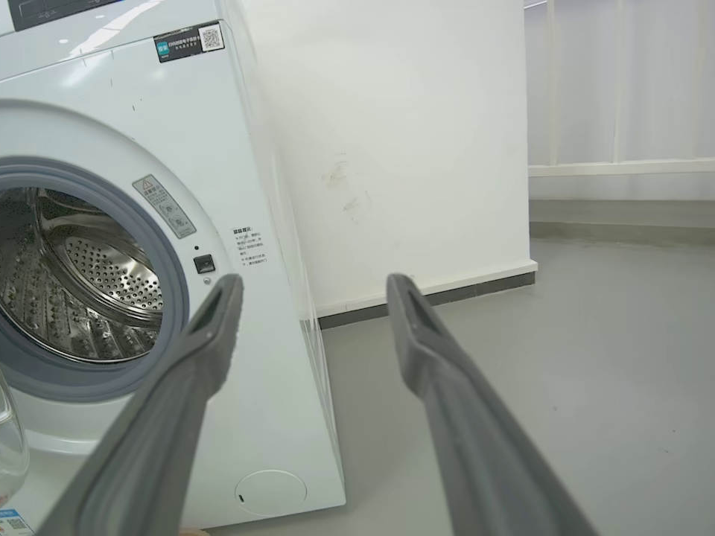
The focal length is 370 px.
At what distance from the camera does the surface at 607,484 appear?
63.4cm
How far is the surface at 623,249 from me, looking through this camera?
136.1cm
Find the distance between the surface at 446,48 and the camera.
94.2cm
